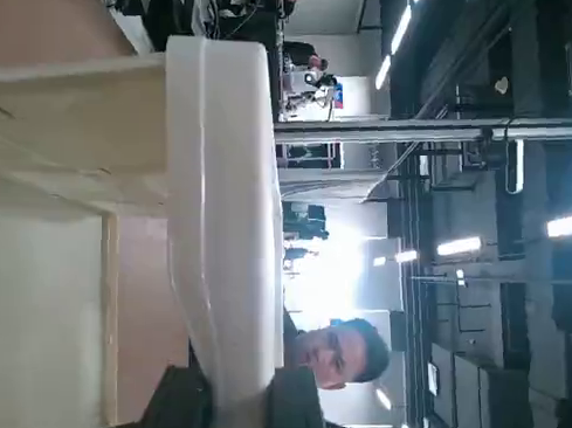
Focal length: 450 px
Input: Is the spot at (509, 357) nearer the camera than the person at (342, 356) is? True or false?
Output: false
Input: Depth of the spot at (370, 84) from the viewer? No need to be exact. Answer in a sentence.
Output: The camera sees the spot at (370, 84) at a depth of 6.5 meters.
Input: How far away from the viewer does the spot at (415, 364) sit? No need to be exact. Answer in a sentence.
Output: Judging by eye, the spot at (415, 364) is 6.4 meters from the camera.
Input: camera to the spot at (516, 349) longer than camera to the spot at (369, 373)? True or false?
Output: true
